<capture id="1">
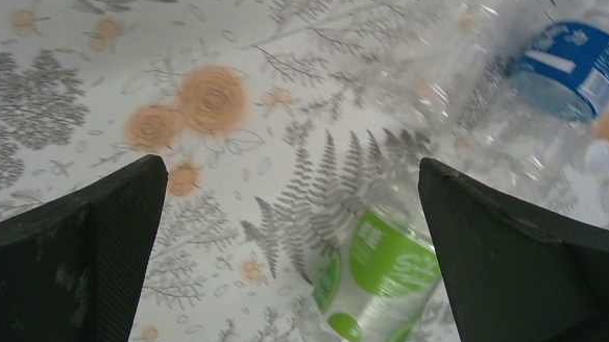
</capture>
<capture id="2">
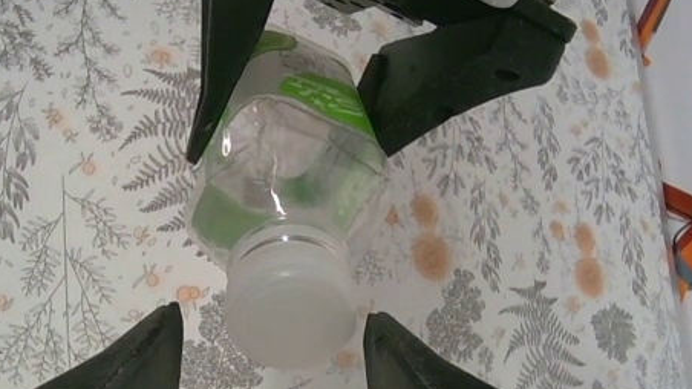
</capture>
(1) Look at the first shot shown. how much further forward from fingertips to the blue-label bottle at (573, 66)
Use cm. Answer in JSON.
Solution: {"result_cm": 11.5}
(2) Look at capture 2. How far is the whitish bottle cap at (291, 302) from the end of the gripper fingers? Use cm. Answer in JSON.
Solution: {"result_cm": 0.8}
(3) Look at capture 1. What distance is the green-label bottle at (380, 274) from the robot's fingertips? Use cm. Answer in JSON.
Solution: {"result_cm": 13.6}
